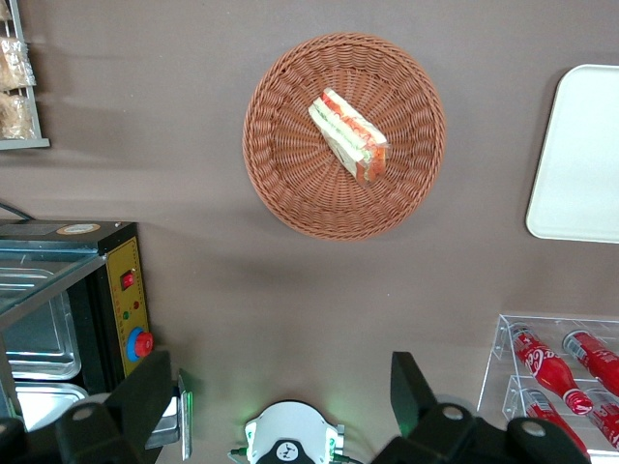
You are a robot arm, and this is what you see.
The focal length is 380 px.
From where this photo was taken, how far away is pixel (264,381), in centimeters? 74.4cm
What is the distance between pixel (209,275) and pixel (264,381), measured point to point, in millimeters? 245mm
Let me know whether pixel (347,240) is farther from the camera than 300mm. yes
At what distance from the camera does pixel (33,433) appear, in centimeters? 10.5cm
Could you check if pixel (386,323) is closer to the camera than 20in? no
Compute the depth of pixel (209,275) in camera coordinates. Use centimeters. 67.9cm
